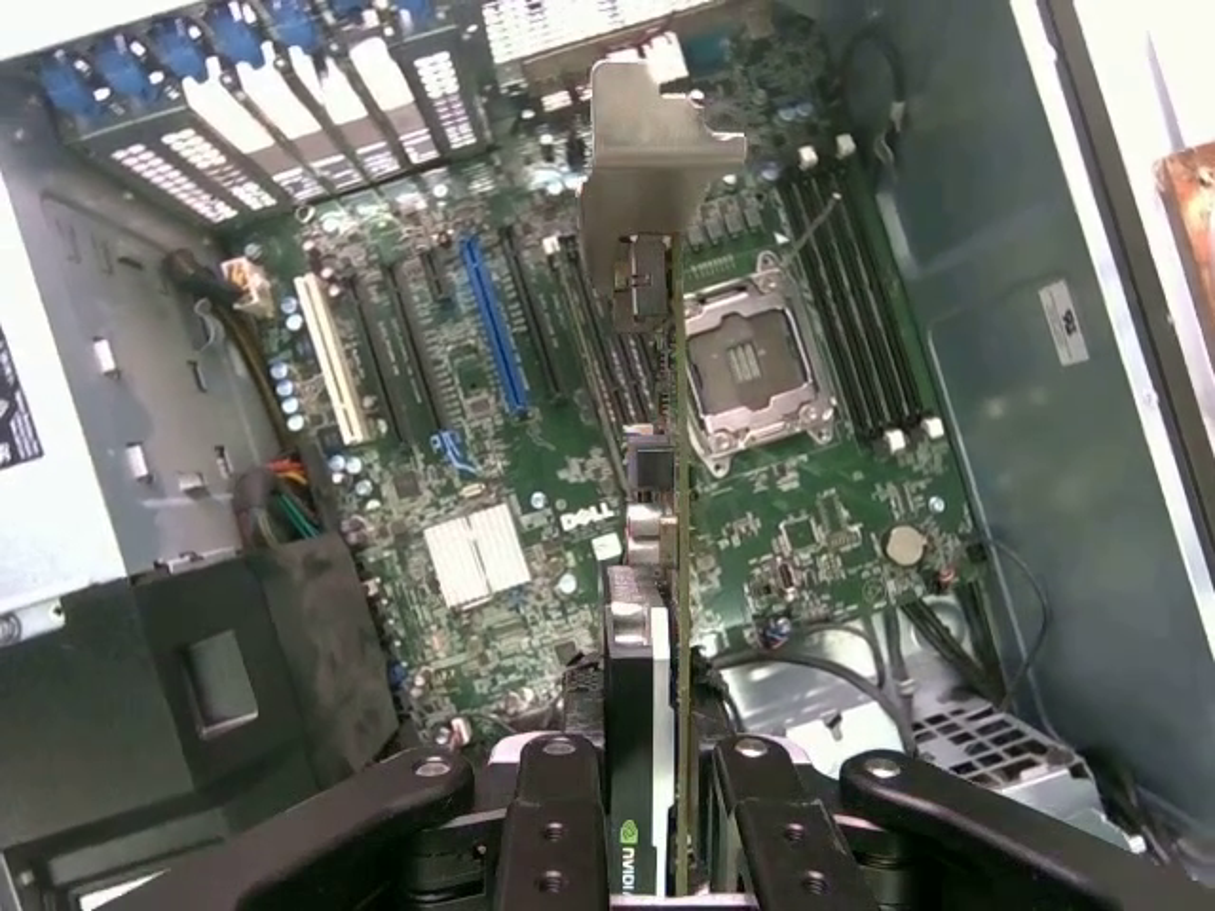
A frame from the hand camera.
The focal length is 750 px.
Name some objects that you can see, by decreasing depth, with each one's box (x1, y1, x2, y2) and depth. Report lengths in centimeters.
black cable: [883, 605, 911, 687]; 39.9 cm
black cable: [955, 581, 1006, 702]; 39.8 cm
black memory slot: [801, 180, 892, 431]; 38.1 cm
black memory slot: [786, 182, 881, 438]; 38.1 cm
black memory slot: [809, 177, 909, 427]; 38.1 cm
black memory slot: [833, 177, 925, 425]; 38.1 cm
silver cpu socket: [685, 270, 835, 476]; 38.0 cm
green computer motherboard: [239, 19, 972, 738]; 37.9 cm
black memory slot: [560, 237, 647, 423]; 37.9 cm
black memory slot: [382, 260, 450, 438]; 37.8 cm
black memory slot: [344, 277, 410, 444]; 37.6 cm
black cable: [714, 651, 917, 755]; 37.4 cm
black memory slot: [499, 226, 564, 397]; 37.4 cm
blue expansion slot: [459, 237, 528, 414]; 37.3 cm

